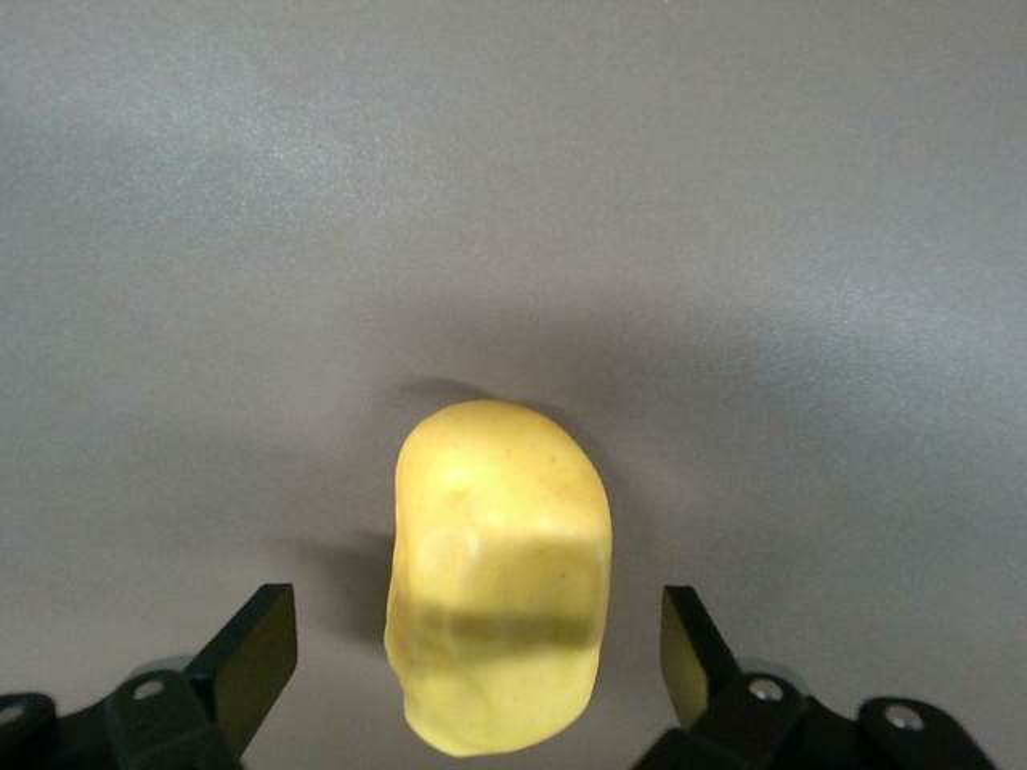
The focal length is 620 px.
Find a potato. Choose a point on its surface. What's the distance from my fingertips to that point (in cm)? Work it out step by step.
Where the fingertips would meet: at (479, 626), depth ≈ 16.4 cm
Potato: at (504, 536), depth ≈ 13.2 cm
Forward = object depth - fingertip depth = 13.2 - 16.4 = -3.2 cm
Right of the fingertips ≈ 0.7 cm
Down from the fingertips ≈ -3.2 cm
Total distance = √(forward² + right² + down²) = √((-3.2)² + 0.7² + (-3.2)²) = 4.6 cm
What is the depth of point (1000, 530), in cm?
18.4
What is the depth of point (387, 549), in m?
0.19
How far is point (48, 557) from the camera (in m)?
0.19
